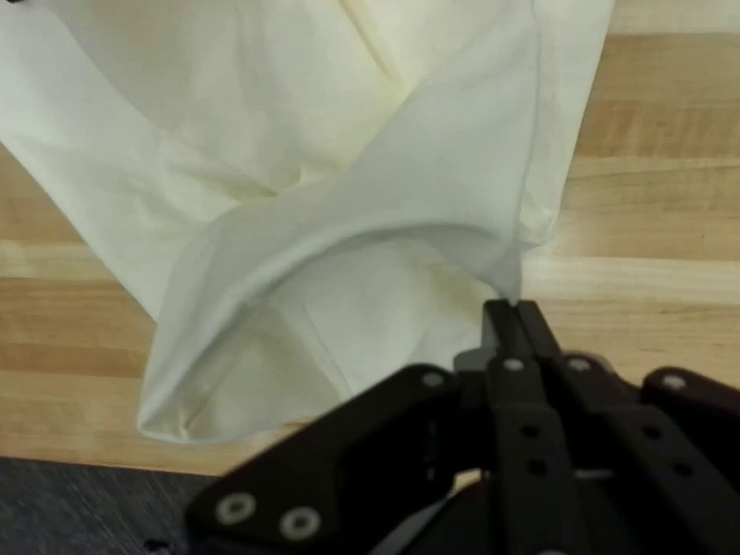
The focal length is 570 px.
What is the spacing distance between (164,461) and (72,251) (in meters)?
0.19

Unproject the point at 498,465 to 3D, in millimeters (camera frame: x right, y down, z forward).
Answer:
(20, 29, 86)

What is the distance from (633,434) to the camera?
0.09 metres

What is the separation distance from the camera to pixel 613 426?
9.5 centimetres

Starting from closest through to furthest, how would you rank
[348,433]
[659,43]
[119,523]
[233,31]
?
[348,433]
[659,43]
[233,31]
[119,523]

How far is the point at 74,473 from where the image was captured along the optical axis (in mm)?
1715

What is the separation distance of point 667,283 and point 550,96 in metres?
0.12

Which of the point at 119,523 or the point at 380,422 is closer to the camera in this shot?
the point at 380,422

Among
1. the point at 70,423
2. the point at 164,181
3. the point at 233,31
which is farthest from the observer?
the point at 70,423

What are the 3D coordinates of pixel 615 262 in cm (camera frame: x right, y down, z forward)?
(12.6, -0.8, 28.1)

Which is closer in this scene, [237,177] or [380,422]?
[380,422]

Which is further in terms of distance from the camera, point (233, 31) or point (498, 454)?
point (233, 31)

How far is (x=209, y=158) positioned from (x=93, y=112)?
0.06 meters

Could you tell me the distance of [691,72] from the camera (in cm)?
22.7

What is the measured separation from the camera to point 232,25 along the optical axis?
25.1 centimetres

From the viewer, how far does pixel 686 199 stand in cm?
25.6

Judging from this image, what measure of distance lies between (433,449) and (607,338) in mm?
222

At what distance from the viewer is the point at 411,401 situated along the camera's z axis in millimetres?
109

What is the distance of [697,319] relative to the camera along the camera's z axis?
289 millimetres

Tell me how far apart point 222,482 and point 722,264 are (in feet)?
0.89

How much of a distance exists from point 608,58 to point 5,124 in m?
0.28

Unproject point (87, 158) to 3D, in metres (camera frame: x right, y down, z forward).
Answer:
(-0.133, -0.056, 0.280)

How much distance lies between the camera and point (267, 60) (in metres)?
0.25
